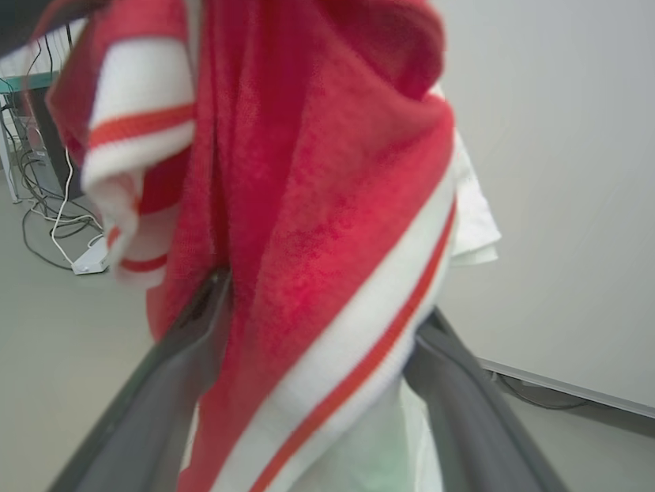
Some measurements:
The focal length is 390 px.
Checking the surface at (0, 282) against the surface at (534, 361), the one with less depth is the surface at (534, 361).
Measured from the camera, the surface at (572, 405) is 652 mm away.
In this image, the depth of the surface at (641, 480) is roughly 538 mm.
In this image, the depth of the surface at (60, 266) is roughly 1118 mm.
The straight-line distance between the surface at (0, 282) and the surface at (60, 266) is 158 mm.
Of the surface at (125, 126) and the surface at (474, 328), the more remote from the camera is the surface at (474, 328).
